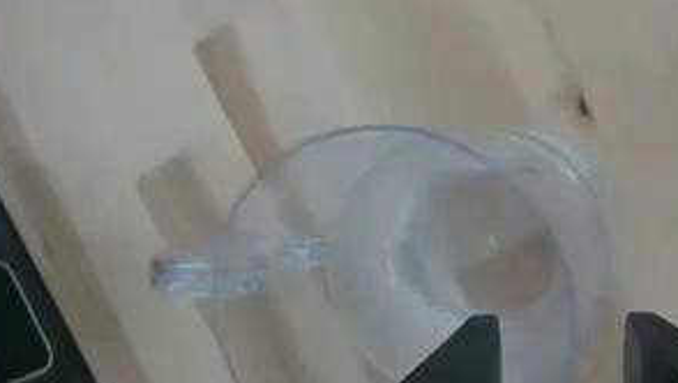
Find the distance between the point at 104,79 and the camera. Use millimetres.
266

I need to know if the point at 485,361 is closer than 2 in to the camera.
no

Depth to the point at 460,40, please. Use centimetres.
21.0

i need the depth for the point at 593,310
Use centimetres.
19.8

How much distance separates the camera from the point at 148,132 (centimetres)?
26.1

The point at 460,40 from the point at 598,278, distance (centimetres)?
7.7

